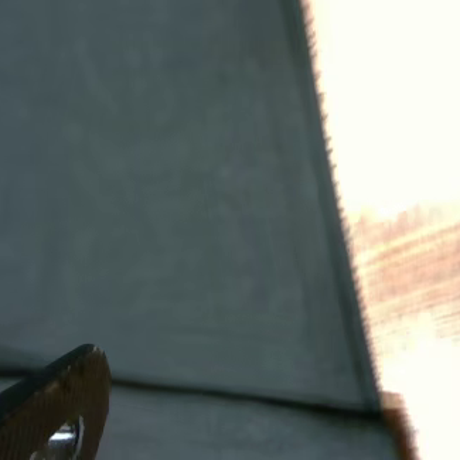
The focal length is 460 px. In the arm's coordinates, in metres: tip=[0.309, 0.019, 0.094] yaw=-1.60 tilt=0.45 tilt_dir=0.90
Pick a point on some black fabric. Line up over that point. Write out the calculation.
Black fabric: pixel (87, 203)
Spot straight below the gripper: (381, 249)
Gap right in the image ≈ -0.160 m
Gap up in the image ≈ 0.008 m
Image right, in the arm's axes = (cos(yaw), sin(yaw)) = (cos(-1.60), sin(-1.60)) = (-0.029, -1.000)
Image up, in the arm's axes = (-sin(yaw), cos(yaw)) = (1.000, -0.029)
Move = gap right * image right + gap up * image up = -0.160 * (-0.029, -1.000) + 0.008 * (1.000, -0.029) = (0.013, 0.160) m
Goal = tip + move = (0.309, 0.019) + (0.013, 0.160) = (0.322, 0.179) m
Distance to move = sqrt(0.013^2 + 0.160^2) = 0.161 m
Lined up already (within 0.02 m)? 0.161 >= 0.02, so no
